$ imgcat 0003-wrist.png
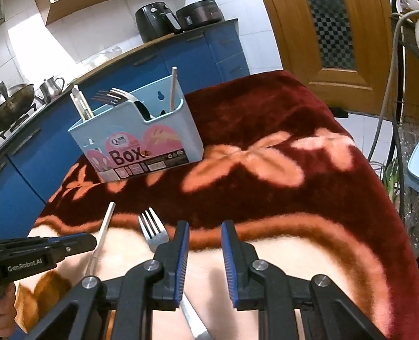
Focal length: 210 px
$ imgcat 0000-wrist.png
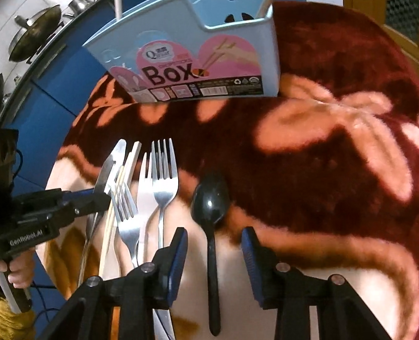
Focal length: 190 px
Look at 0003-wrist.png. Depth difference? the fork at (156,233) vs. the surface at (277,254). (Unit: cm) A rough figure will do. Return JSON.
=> {"answer_cm": 5}
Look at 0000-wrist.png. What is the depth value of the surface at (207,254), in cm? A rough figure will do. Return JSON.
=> {"answer_cm": 12}
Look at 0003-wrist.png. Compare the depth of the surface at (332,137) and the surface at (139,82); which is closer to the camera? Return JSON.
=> {"answer": "surface at (332,137)"}
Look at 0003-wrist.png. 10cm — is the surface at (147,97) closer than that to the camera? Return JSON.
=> {"answer": false}
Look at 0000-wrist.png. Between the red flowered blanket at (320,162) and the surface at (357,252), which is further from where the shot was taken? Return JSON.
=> {"answer": "red flowered blanket at (320,162)"}
